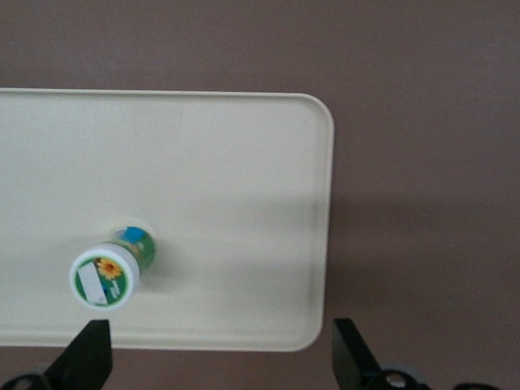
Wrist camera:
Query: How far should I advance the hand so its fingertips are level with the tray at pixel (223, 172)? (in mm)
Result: 230
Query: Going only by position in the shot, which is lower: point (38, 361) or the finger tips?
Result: point (38, 361)
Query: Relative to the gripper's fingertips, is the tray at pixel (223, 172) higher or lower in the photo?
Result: higher
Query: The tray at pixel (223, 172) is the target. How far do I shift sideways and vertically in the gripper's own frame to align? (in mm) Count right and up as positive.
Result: [-15, 44]
